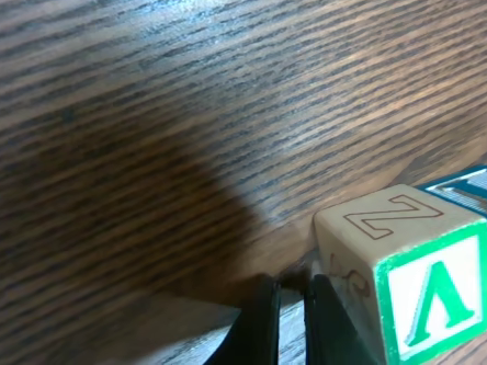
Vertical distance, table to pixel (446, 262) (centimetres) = 3.1
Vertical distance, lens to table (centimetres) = 8.5
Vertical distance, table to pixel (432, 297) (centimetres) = 3.1
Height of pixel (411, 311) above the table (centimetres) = 3.1
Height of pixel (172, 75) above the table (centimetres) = 0.0
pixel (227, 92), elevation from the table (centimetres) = 0.0
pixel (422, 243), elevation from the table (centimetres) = 2.9
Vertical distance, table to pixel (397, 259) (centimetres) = 3.0
